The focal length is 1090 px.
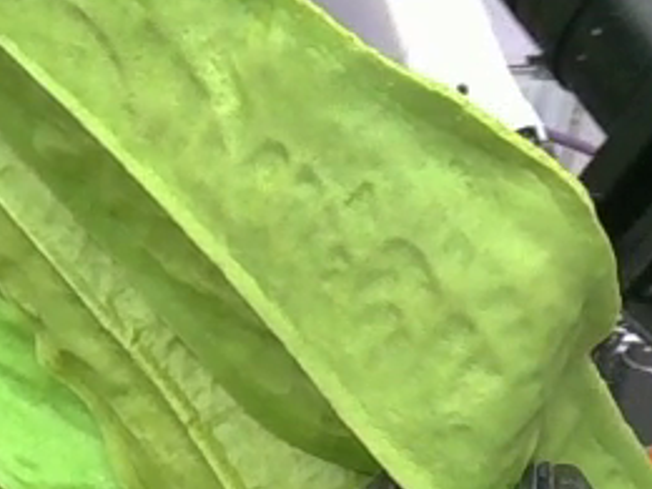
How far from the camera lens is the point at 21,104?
0.513 ft

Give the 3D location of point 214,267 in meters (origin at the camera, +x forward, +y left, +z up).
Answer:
(0.151, 0.014, -0.003)

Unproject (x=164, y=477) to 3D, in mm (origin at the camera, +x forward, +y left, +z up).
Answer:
(166, 23, -35)

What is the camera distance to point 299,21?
0.460 feet

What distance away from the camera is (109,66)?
0.490ft

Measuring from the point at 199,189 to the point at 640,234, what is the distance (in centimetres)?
16.5

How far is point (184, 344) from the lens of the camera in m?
0.16

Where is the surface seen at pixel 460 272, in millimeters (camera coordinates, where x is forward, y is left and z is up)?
(131, -16, -3)

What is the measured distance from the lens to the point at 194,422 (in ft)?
0.52

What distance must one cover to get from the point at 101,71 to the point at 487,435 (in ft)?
0.22

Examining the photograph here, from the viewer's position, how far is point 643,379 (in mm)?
605

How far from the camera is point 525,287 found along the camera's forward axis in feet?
0.42

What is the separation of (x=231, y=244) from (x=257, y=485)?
3.6 centimetres

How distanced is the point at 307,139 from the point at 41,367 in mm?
62

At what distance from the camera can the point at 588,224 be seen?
130 millimetres

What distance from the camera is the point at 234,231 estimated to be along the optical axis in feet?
0.47
